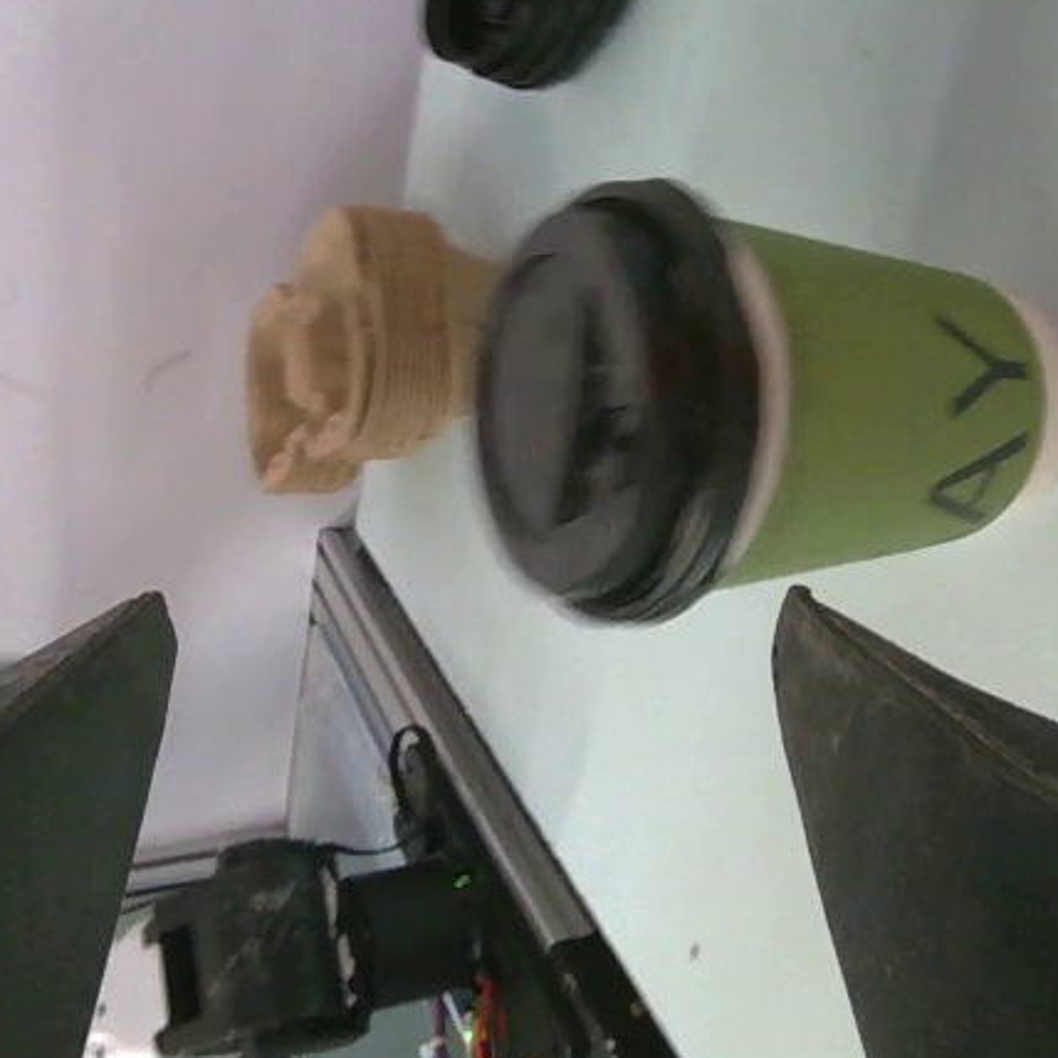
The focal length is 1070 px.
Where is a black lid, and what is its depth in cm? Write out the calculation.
Pixel: (621, 386)
Endpoints: (617, 184), (617, 621)
Size in pixels = 621 - 184 = 437 px
Actual size ≈ 8.5 cm
Depth = focal length × actual size / size in pixels = 1070 × 8.5 / 437 = 20.8 cm
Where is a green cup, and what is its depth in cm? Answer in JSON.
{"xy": [782, 401], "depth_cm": 18.7}
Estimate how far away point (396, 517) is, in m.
0.63
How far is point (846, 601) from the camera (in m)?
0.30
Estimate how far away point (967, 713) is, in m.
0.10
